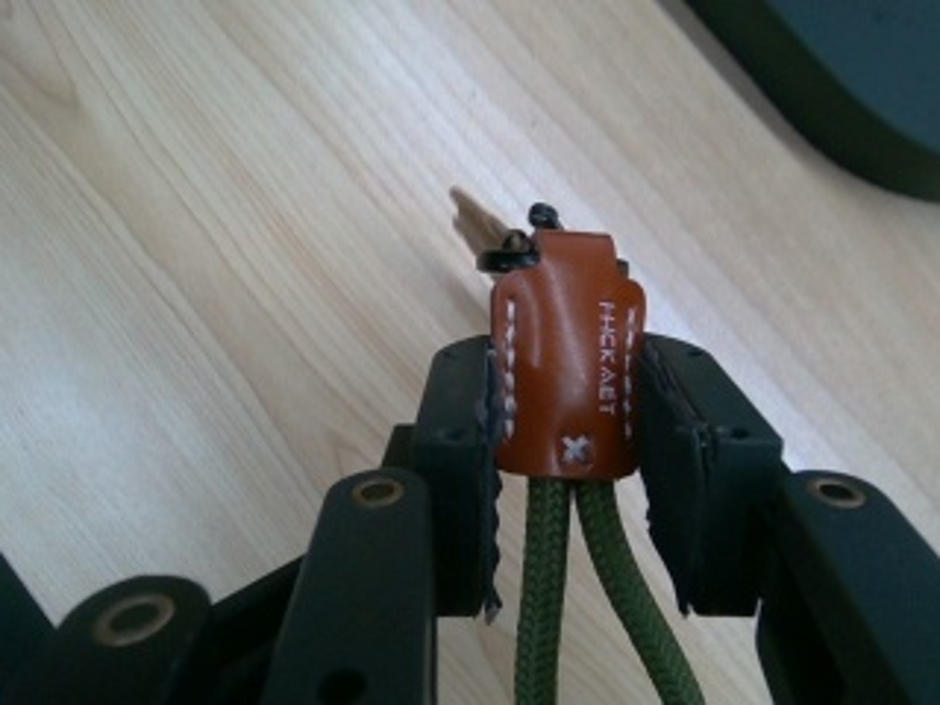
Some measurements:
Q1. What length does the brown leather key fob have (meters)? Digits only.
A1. 0.037

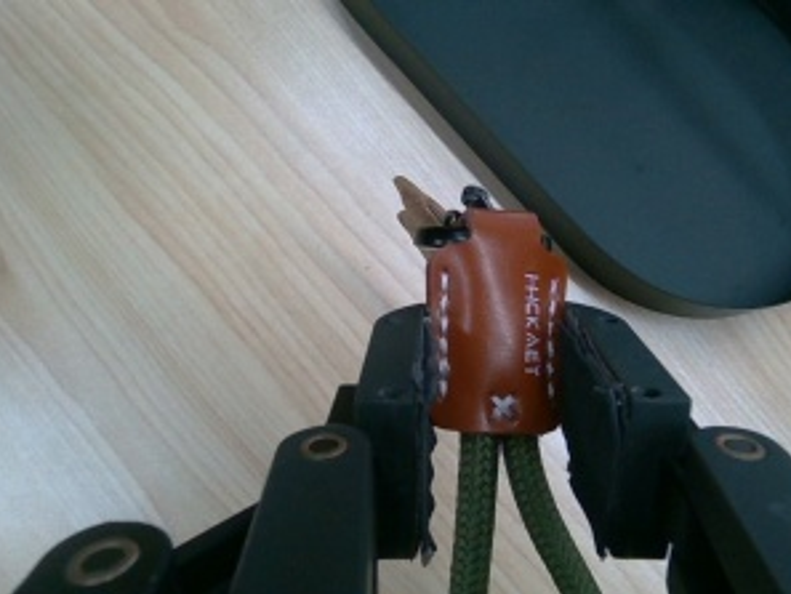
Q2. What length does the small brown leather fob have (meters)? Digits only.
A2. 0.037

